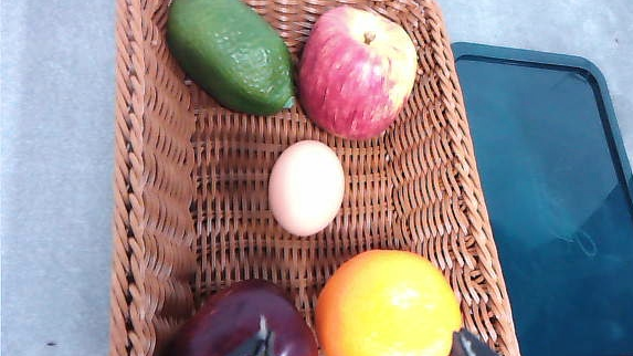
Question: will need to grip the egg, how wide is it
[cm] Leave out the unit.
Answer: 4.3

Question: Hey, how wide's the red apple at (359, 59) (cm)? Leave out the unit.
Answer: 6.7

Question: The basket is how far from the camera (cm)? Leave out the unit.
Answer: 29.3

